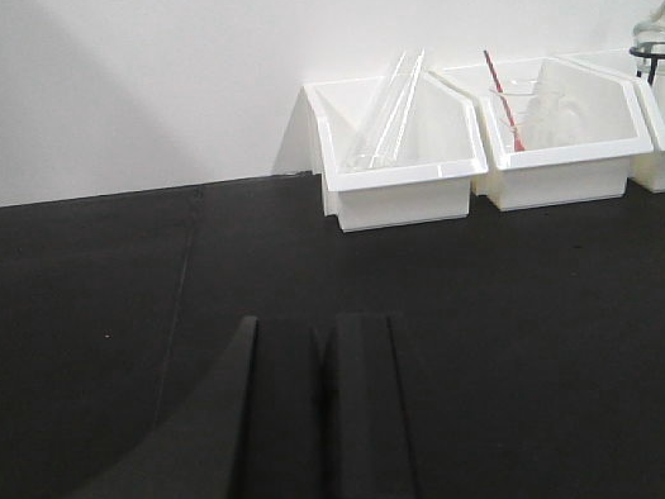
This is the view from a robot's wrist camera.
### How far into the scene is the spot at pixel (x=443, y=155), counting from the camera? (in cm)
Approximately 67.0 centimeters.

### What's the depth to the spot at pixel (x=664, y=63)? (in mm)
Somewhere near 659 millimeters.

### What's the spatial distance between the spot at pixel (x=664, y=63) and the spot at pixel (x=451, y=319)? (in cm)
Best guess: 40.1 centimeters.

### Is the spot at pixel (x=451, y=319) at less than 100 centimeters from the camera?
Yes.

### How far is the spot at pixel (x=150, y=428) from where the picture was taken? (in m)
It's about 0.407 meters away.

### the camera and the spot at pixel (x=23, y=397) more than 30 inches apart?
No.

